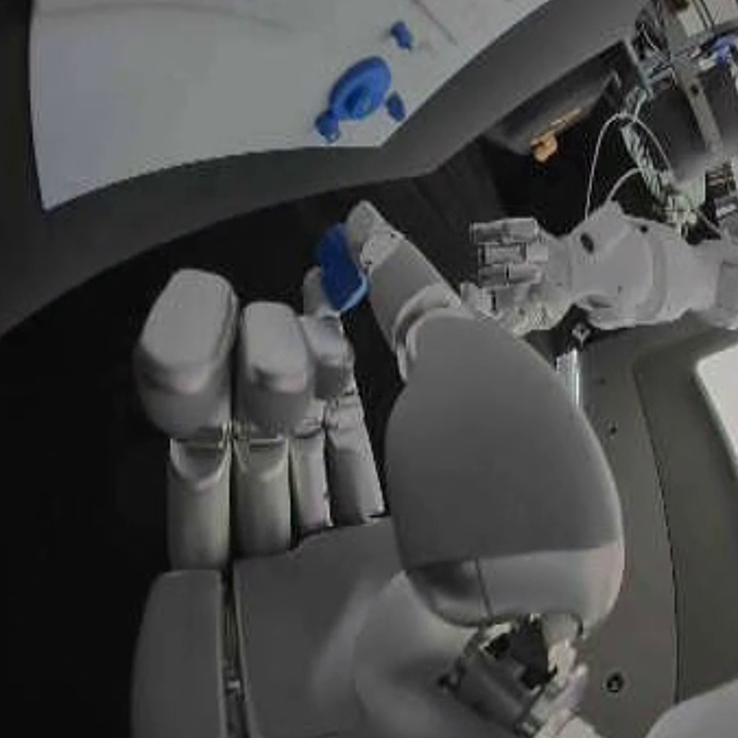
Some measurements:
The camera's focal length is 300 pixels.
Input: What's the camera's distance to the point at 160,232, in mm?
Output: approx. 244 mm
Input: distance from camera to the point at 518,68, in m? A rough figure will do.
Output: approx. 0.34 m
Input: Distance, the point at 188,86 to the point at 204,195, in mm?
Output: approx. 138 mm
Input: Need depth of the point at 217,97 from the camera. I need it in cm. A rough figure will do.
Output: approx. 14 cm
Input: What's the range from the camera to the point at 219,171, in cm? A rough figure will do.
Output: approx. 23 cm
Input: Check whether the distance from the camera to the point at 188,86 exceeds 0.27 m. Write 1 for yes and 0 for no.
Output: 0
